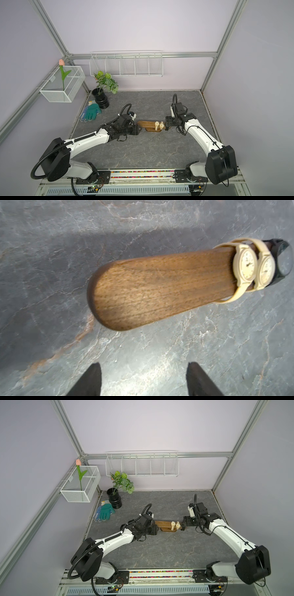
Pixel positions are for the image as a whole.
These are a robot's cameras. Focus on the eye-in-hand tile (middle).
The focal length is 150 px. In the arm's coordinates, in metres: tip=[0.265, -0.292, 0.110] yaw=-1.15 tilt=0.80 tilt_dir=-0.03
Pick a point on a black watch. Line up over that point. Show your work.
Black watch: pixel (283, 260)
Spot straight below the gripper: (108, 349)
Gap right in the picture ≈ 0.184 m
Gap up in the picture ≈ 0.095 m
Picture right, in the arm's axes = (cos(yaw), sin(yaw)) = (cos(-1.15), sin(-1.15)) = (0.408, -0.913)
Picture up, in the arm's axes = (-sin(yaw), cos(yaw)) = (0.913, 0.408)
Move = gap right × picture right + gap up × picture up = 0.184 × (0.408, -0.913) + 0.095 × (0.913, 0.408) = (0.162, -0.129) m
New position = tip + move = (0.265, -0.292) + (0.162, -0.129) = (0.427, -0.421) m
Length of the move = √(0.162² + (-0.129)²) = 0.207 m
Lined up to begin with (within 0.02 m)? 0.207 ≥ 0.02, so no
